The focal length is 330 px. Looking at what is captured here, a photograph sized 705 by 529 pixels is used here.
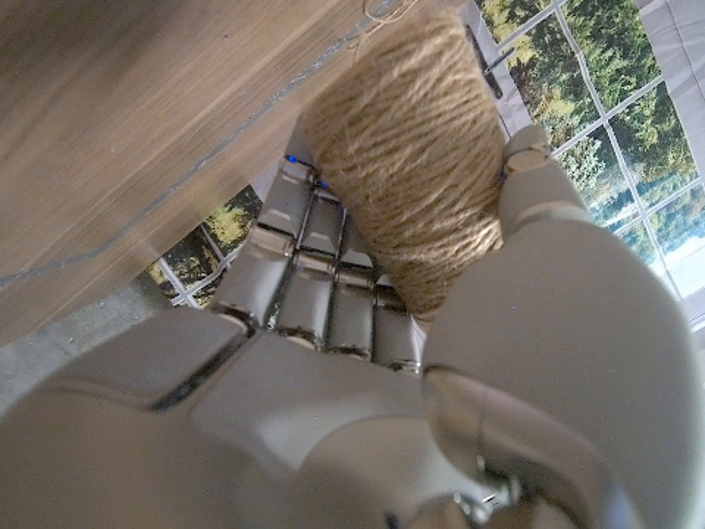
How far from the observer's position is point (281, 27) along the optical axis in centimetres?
24.7

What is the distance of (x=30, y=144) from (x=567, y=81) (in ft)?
2.282

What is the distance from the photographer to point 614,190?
577 millimetres

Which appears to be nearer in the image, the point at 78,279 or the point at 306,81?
the point at 306,81

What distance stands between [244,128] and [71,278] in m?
0.273

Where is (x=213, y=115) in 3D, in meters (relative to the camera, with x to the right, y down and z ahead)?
(-0.115, -0.117, 0.301)

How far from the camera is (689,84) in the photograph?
525mm

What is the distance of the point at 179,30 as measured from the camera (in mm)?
189

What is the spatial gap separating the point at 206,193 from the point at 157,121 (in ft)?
0.865

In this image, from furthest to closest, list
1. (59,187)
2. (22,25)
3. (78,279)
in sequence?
1. (78,279)
2. (59,187)
3. (22,25)

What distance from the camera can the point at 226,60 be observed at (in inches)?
9.54

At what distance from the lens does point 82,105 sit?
0.194 metres

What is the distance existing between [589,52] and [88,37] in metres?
0.696

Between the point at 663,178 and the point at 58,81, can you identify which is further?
the point at 663,178

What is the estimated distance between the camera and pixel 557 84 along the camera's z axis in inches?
21.58

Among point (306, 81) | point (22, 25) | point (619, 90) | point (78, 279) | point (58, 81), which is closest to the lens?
point (22, 25)

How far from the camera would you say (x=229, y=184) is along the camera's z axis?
1.819 ft

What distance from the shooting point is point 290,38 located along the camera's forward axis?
26.9 cm

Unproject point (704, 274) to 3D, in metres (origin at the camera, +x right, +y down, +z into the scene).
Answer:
(0.732, 0.018, 0.588)

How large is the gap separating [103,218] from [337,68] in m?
0.282

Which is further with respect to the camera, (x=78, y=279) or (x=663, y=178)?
(x=663, y=178)

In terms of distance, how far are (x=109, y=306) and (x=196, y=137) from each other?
0.492m

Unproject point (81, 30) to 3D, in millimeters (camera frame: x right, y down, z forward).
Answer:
(-110, -89, 154)
